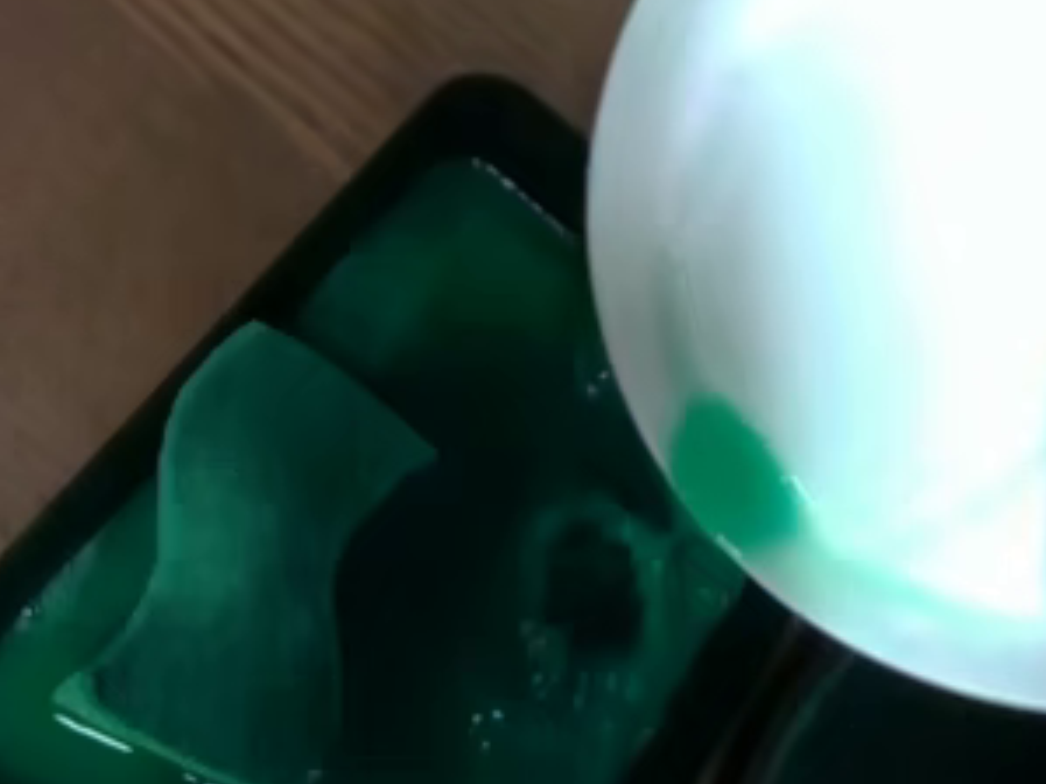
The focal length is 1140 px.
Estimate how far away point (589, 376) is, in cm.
38.6
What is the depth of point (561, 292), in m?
0.388
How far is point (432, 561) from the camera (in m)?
0.352
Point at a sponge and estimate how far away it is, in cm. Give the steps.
Location: (211, 687)
Edge pixels: (175, 760), (337, 372)
Size in pixels = √((337 − 175)² + (760 − 372)²) = 420 px
Real size ≈ 11.4 cm
Depth = focal length × real size ÷ size in pixels = 1140 × 11.4 ÷ 420 = 30.9 cm
